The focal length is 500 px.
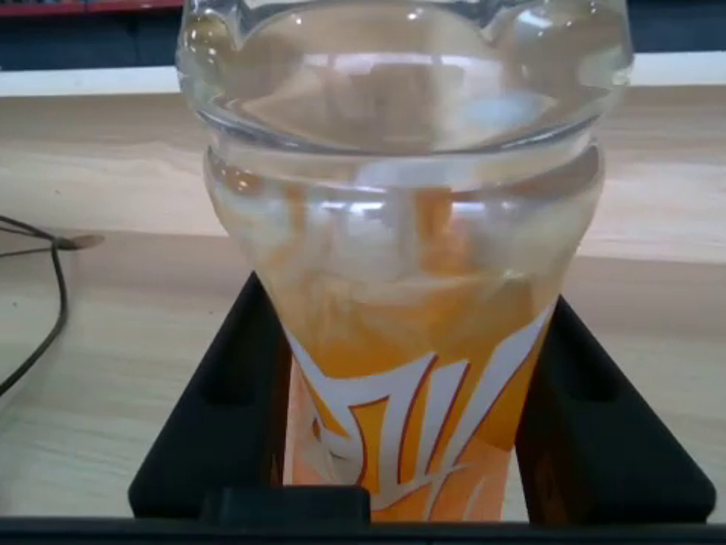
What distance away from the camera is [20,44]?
2.04 m

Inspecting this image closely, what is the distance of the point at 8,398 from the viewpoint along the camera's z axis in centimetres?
30.6

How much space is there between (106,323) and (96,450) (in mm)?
149

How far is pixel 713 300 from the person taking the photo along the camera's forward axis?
0.39m

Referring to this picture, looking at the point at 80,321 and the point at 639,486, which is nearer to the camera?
the point at 639,486

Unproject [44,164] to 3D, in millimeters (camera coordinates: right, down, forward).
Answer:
(-371, -126, 569)

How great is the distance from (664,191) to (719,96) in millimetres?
82

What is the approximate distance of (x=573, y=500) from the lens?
0.235 ft

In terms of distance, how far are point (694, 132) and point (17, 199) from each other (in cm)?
71.9

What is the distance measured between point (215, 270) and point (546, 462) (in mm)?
427

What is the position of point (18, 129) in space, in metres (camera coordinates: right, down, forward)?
(-0.392, -0.163, 0.555)

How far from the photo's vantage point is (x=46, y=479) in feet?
0.81

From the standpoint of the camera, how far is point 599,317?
375 millimetres

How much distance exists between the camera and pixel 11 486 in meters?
0.24

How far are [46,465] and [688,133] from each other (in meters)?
0.50

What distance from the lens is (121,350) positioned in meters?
0.35

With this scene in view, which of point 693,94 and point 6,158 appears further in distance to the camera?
point 6,158

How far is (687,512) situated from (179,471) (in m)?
0.07

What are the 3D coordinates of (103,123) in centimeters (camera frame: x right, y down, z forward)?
(-28.1, -16.2, 53.1)

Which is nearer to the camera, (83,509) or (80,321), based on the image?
(83,509)

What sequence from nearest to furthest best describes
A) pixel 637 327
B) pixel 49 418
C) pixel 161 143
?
pixel 49 418
pixel 637 327
pixel 161 143

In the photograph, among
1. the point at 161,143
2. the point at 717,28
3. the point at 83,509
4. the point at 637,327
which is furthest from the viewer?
the point at 717,28

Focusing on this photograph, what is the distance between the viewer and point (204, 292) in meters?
0.43
